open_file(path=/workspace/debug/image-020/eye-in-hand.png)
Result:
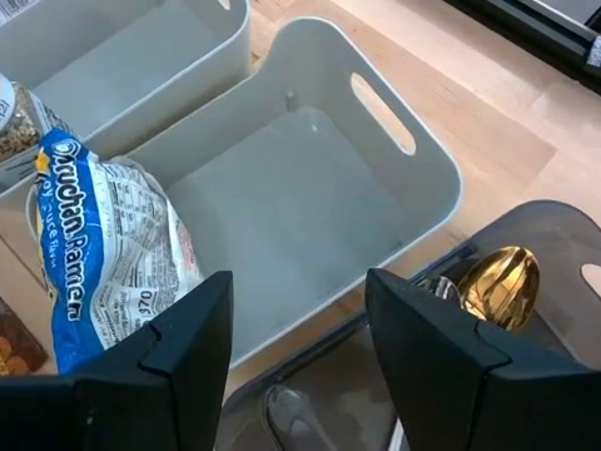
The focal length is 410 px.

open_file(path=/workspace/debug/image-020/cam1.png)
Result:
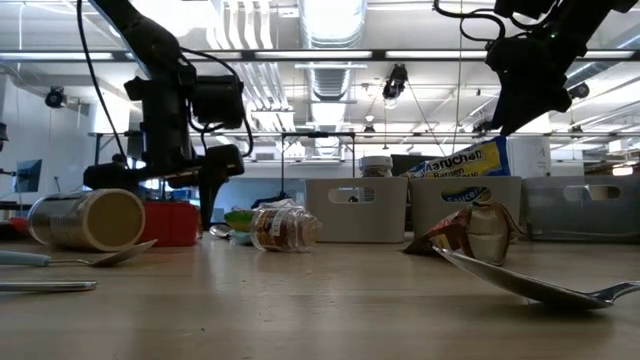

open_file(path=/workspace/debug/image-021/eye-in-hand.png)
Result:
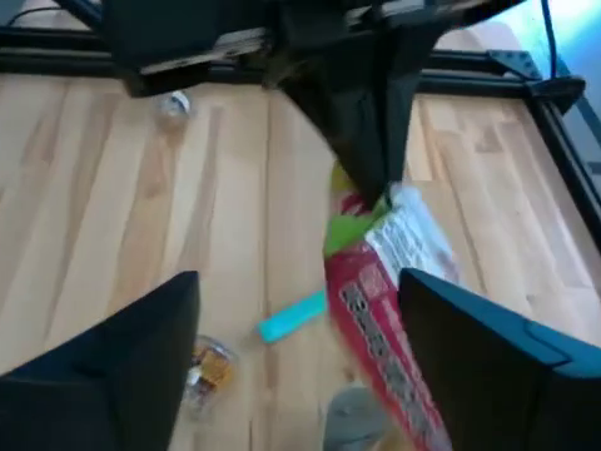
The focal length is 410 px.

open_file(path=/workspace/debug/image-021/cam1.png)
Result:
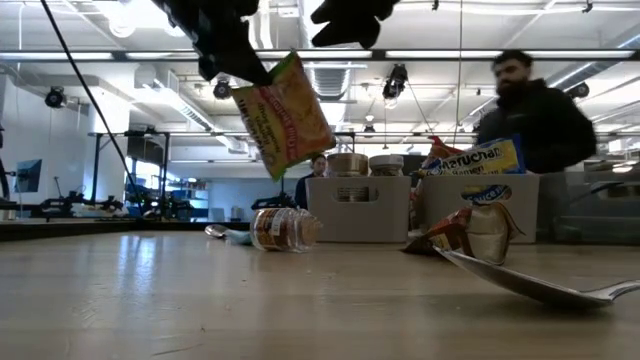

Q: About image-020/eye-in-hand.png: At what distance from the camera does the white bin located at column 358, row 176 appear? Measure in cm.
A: 28.4
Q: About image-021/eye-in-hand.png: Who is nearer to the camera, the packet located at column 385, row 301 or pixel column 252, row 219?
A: packet located at column 385, row 301
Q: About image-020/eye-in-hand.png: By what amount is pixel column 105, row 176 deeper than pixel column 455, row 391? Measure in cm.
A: 11.4
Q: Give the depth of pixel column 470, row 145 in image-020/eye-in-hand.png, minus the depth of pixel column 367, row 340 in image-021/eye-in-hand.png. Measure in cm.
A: 12.9
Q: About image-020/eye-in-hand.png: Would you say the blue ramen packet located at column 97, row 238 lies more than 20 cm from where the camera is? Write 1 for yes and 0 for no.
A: 0
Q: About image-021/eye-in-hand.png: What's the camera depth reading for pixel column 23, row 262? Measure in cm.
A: 35.9
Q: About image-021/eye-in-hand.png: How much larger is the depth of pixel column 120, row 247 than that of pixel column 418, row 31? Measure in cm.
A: 22.8
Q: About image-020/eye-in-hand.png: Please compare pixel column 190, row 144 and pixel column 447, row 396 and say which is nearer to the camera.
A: pixel column 447, row 396
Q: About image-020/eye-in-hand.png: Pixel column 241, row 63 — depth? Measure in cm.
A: 23.5
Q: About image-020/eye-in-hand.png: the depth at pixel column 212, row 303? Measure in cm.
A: 8.2
